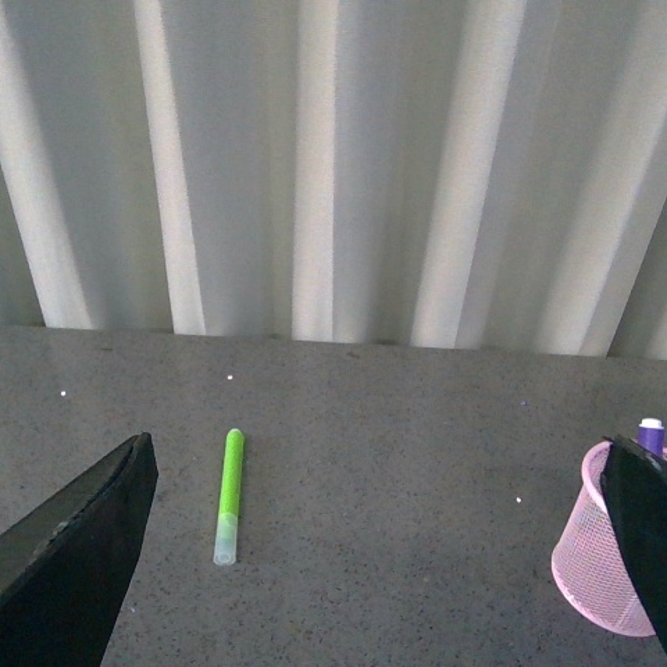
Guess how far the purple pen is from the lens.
36.9 cm
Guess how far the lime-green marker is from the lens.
43.9 cm
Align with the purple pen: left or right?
right
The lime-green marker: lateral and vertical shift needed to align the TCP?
left 8.3 cm, then down 25.8 cm
